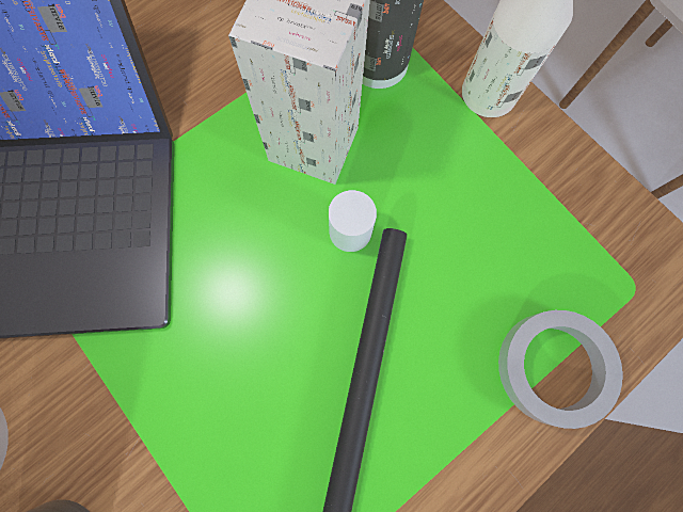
Q: quick q: the box @ column 303, row 78 under 500 mm from the cam?
A: Yes.
Q: If you measured straight from the box @ column 303, row 78 to the spot at pixel column 434, row 476 with a ruler, what would you get? Answer in millimetres. Tell me briefly.
A: Straight line: 363 mm.
Q: Along the viewing direction, how far away is the cylinder @ column 351, row 220? Answer in millimetres. Tell me briefly.
A: I'd estimate 429 mm.
Q: Give me the depth of the spot at pixel column 510, row 377. Answer in millimetres. Tell me briefly.
A: About 432 mm.
Q: Checking: how far is the spot at pixel column 93, row 121 from my camera right now? Answer in millimetres. Tell me briefly.
A: The spot at pixel column 93, row 121 sits about 475 mm away.
Q: Depth to the spot at pixel column 486, row 320, please. Answer in millimetres. Tell me briefly.
A: 468 mm or so.
Q: the depth at the spot at pixel column 93, row 84? Answer in millimetres. Tell me briefly.
A: Roughly 444 mm.
